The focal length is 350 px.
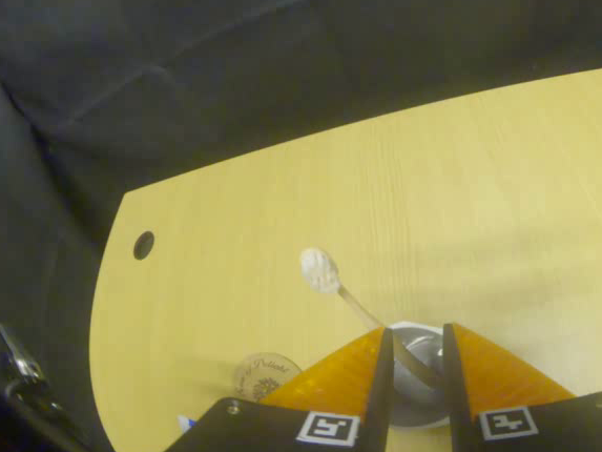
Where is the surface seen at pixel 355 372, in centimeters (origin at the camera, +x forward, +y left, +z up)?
(11.1, -1.6, -5.8)

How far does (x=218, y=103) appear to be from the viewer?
56.2 cm

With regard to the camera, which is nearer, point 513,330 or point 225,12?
point 513,330

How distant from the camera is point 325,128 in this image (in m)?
0.571

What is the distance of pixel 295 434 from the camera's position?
72 millimetres

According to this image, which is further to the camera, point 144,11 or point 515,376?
point 144,11

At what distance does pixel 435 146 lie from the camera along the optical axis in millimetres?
355

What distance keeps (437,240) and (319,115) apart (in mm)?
354

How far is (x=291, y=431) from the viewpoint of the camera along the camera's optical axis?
74 millimetres

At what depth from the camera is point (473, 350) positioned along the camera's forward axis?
11.1 cm

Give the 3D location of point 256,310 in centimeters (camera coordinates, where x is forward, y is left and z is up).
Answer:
(34.6, 4.9, -9.7)

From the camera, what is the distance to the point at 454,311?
251 mm

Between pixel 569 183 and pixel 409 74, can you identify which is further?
pixel 409 74

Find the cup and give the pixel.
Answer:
(411, 377)

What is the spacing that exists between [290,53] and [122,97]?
0.362 metres

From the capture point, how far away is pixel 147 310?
43.1 centimetres

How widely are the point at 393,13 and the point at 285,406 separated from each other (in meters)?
0.490

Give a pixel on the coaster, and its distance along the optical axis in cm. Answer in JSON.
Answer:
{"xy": [267, 376], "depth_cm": 29.7}

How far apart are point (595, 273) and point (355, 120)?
1.474ft
